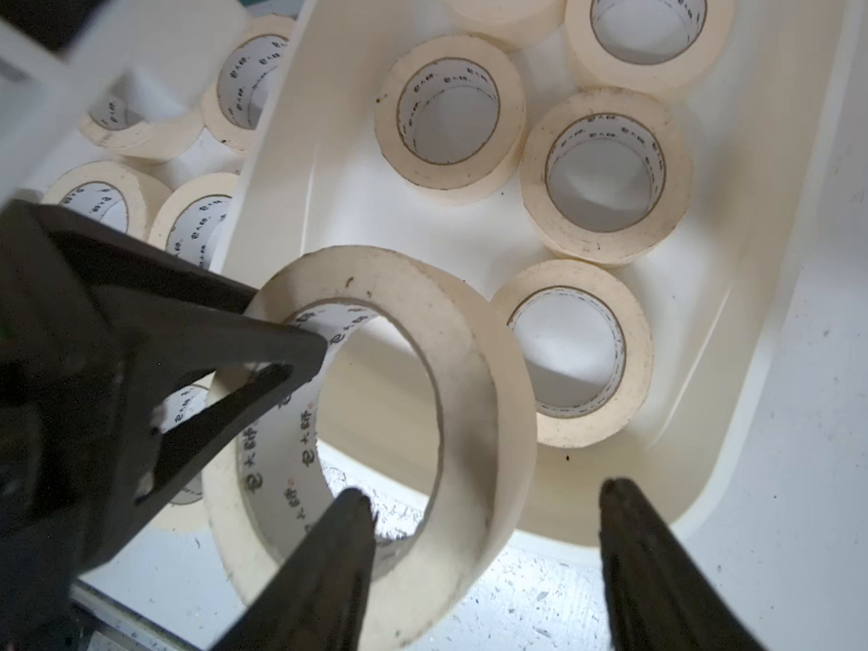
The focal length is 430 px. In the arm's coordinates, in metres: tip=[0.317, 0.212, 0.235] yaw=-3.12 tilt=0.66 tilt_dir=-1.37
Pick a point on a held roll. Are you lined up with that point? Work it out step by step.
Held roll: pixel (474, 370)
Going straight down, the gripper lands at: (489, 487)
Gap right in the picture ≈ -0.003 m
Gap up in the picture ≈ 0.028 m
Picture right, in the arm's axes = (cos(yaw), sin(yaw)) = (cos(-3.12), sin(-3.12)) = (-1.000, -0.022)
Picture up, in the arm's axes = (-sin(yaw), cos(yaw)) = (0.022, -1.000)
Move = gap right × picture right + gap up × picture up = -0.003 × (-1.000, -0.022) + 0.028 × (0.022, -1.000) = (0.004, -0.028) m
Target = tip + move = (0.317, 0.212) + (0.004, -0.028) = (0.321, 0.184) m
Distance to move = √(0.004² + (-0.028)²) = 0.028 m
Lined up (within 0.02 m)? 0.028 ≥ 0.02, so no
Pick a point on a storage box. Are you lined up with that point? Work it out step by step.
Storage box: pixel (741, 357)
Going straight down, the gripper lands at: (489, 487)
Gap right in the picture ≈ 0.121 m
Gap up in the picture ≈ 0.031 m
Picture right, in the arm's axes = (cos(yaw), sin(yaw)) = (cos(-3.12), sin(-3.12)) = (-1.000, -0.022)
Picture up, in the arm's axes = (-sin(yaw), cos(yaw)) = (0.022, -1.000)
Move = gap right × picture right + gap up × picture up = 0.121 × (-1.000, -0.022) + 0.031 × (0.022, -1.000) = (-0.120, -0.034) m
Target = tip + move = (0.317, 0.212) + (-0.120, -0.034) = (0.197, 0.178) m
Distance to move = √((-0.120)² + (-0.034)²) = 0.125 m
Lined up (within 0.02 m)? 0.125 ≥ 0.02, so no
